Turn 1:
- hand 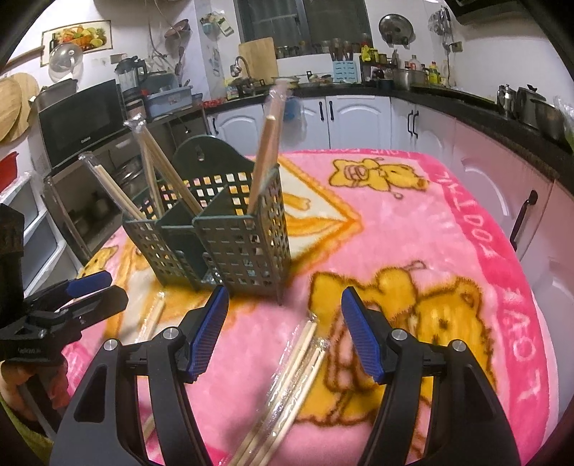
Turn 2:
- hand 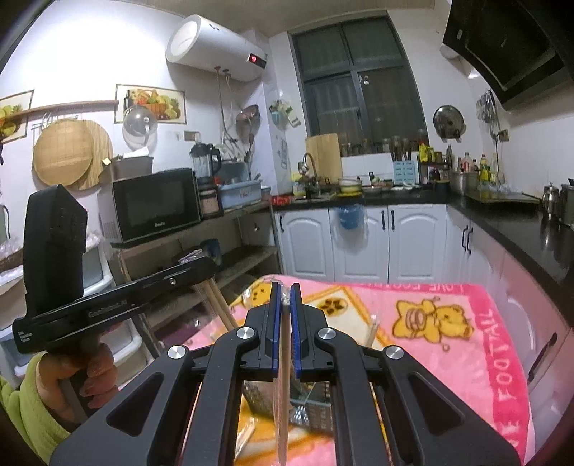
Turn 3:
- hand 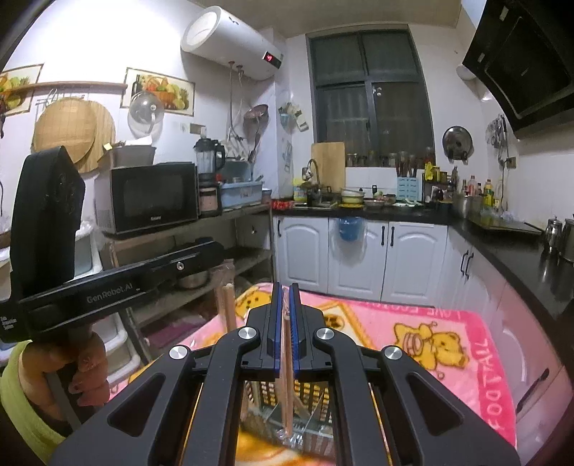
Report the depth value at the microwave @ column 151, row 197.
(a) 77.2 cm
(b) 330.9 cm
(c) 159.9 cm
(a)
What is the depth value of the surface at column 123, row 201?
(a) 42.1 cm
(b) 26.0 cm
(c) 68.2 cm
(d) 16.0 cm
(c)
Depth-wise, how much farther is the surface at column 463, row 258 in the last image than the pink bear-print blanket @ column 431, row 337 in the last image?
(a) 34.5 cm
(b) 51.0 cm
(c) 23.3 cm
(a)
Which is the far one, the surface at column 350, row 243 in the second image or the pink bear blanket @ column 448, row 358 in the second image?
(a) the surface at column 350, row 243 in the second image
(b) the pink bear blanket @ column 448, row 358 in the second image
(a)
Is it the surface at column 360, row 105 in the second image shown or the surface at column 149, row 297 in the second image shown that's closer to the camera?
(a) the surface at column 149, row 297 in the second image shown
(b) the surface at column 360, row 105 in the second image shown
(a)
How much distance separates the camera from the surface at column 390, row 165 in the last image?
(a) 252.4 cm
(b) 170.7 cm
(b)
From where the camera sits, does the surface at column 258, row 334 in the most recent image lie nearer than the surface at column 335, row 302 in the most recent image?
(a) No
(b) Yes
(b)
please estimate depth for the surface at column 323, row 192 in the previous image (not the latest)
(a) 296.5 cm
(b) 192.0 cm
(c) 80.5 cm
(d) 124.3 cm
(b)
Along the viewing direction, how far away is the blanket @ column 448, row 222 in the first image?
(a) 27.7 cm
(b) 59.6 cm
(a)
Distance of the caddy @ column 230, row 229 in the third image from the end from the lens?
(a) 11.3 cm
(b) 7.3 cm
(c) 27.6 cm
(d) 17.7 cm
(d)
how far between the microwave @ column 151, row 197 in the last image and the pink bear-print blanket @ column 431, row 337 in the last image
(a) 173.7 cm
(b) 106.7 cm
(b)
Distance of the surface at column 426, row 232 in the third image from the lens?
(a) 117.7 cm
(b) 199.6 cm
(a)
